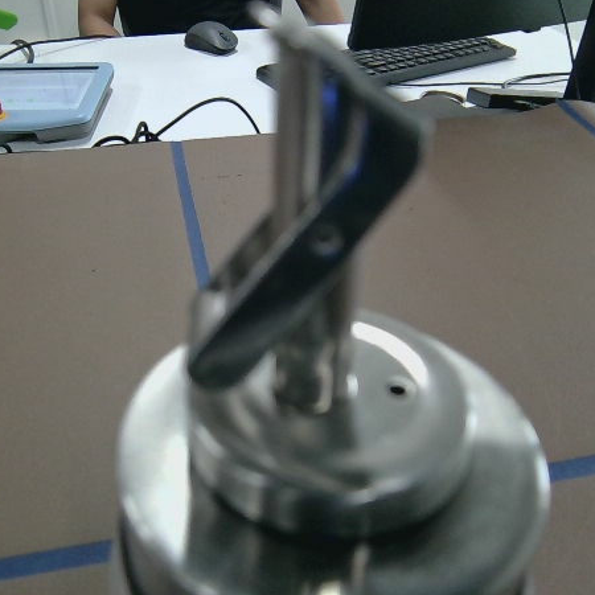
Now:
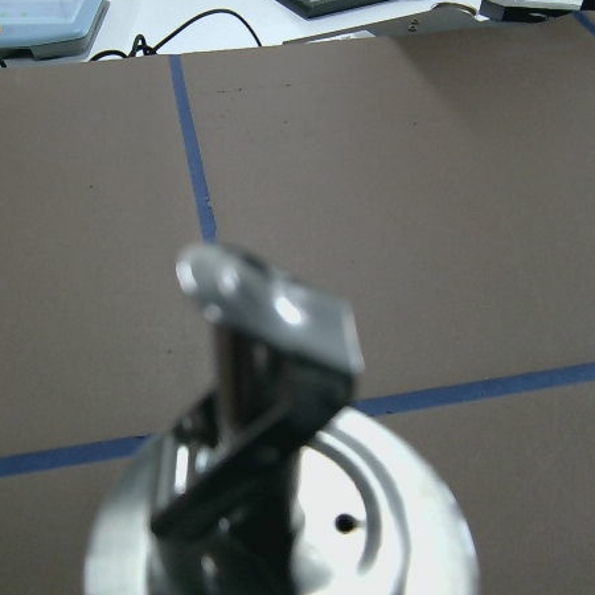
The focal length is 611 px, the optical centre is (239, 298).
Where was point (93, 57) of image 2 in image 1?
[96, 142]
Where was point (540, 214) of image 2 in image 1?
[539, 299]
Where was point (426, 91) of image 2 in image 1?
[420, 177]
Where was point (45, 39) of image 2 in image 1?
[50, 123]
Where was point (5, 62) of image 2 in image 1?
[11, 146]
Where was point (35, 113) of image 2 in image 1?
[39, 197]
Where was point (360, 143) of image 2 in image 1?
hidden
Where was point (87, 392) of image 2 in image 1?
[87, 485]
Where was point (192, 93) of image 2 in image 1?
[193, 178]
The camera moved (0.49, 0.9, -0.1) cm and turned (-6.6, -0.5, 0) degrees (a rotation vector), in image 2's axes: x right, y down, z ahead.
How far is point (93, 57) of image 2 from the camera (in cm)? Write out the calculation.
In image 1: (96, 142)
Lens distortion: small
Without the rotation = (96, 142) rotated by (6.6, 0.5, 0) degrees = (96, 65)
Parallax in y = 65 - 57 = 8 px, too small to triangulate
Depth ≈ 77.5 cm
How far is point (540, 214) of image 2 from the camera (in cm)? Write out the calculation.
In image 1: (539, 299)
Lens distortion: small
Without the rotation = (539, 299) rotated by (6.6, 0.5, 0) degrees = (548, 228)
Parallax in y = 228 - 214 = 14 px
Pixels from centre = 228 - 298 = -70 px
Depth = (focal length · move down - pixels from centre · move ahead) / parallax = (611 · 0.9 - (-70) · (-0.1)) / 14 = (549.9 - 7) / 14 = 542.9 / 14 = 38.8 cm
